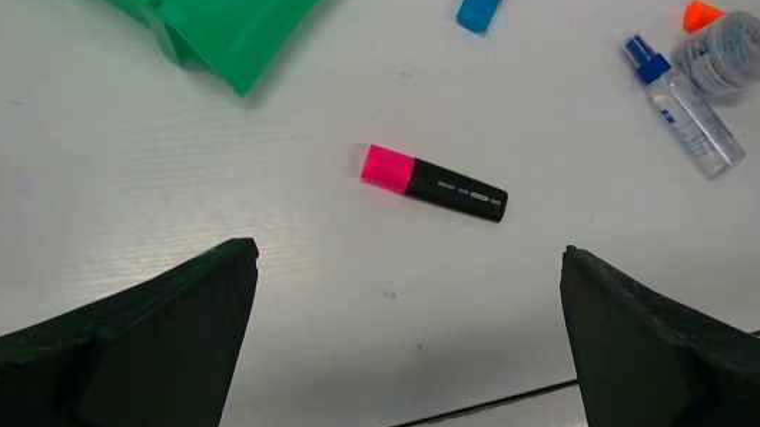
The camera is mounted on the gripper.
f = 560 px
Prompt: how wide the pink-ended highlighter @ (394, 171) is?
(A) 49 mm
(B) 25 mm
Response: (B)

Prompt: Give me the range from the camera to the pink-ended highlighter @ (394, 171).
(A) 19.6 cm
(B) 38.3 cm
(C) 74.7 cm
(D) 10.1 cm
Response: (B)

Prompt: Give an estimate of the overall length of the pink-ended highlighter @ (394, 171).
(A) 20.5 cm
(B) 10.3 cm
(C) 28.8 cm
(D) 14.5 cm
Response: (B)

